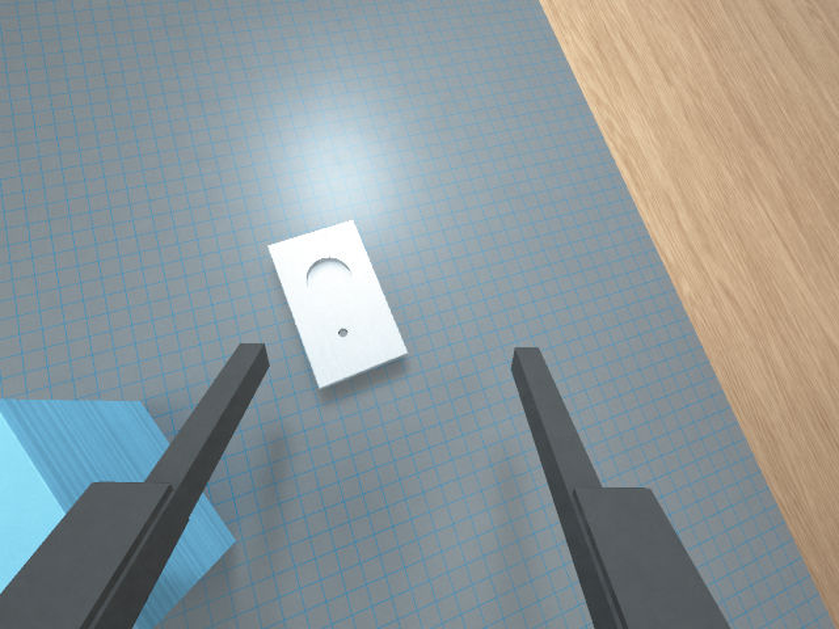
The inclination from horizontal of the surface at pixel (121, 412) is 90 deg.
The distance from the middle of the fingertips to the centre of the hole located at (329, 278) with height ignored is 5 centimetres.
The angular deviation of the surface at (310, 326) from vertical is 90 deg.
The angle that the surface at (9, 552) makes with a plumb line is 90 deg.
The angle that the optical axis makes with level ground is 74 deg.
